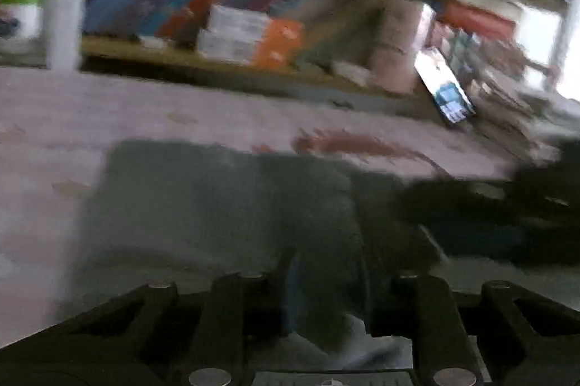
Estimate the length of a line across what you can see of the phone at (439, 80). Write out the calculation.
Physical size ≈ 16.4 cm
Edge pixels: (421, 49), (462, 120)
Size in pixels = √((462 - 421)² + (120 - 49)²) = 82 px
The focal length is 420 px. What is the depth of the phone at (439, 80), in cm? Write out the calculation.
Distance = focal length · physical size / size in pixels = 420 · 16.4 / 82 = 84.0 cm
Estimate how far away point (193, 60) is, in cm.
64.8
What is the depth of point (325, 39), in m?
0.727
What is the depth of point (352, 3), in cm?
71.5
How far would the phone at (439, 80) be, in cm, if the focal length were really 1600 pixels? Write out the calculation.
Distance = focal length · physical size / size in pixels = 1600 · 16.4 / 82 = 320.0 cm
